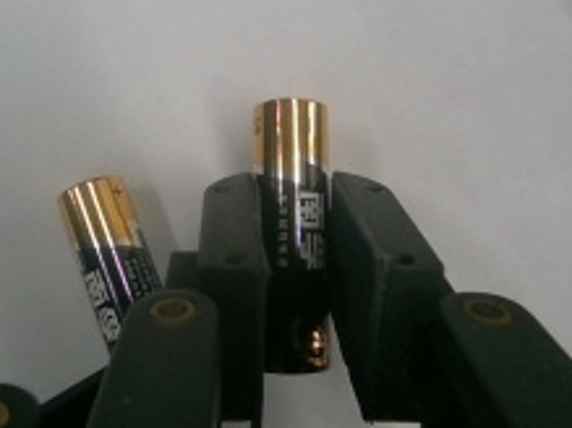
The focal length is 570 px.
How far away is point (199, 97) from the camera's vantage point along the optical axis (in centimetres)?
12.7

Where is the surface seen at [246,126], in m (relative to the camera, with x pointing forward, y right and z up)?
(0.126, -0.009, 0.020)

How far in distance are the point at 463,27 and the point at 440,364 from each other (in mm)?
92

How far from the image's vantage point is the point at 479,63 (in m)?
0.13

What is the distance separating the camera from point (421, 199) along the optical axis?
0.13 m

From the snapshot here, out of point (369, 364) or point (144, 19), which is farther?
point (144, 19)

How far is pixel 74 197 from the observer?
111mm

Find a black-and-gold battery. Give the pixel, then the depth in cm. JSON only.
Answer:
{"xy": [291, 165], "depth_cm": 9.3}

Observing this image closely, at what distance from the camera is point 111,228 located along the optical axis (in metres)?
0.11

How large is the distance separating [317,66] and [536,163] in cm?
5.3

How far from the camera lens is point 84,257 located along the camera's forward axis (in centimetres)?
10.9

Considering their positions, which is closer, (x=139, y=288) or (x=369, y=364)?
(x=369, y=364)

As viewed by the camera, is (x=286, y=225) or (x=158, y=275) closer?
(x=286, y=225)

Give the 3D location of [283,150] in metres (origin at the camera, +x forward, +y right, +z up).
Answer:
(0.094, -0.001, 0.011)

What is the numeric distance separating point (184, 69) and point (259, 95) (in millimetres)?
18

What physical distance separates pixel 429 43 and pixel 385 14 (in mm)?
12

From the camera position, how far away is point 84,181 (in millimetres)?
122

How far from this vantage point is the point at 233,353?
0.239 ft
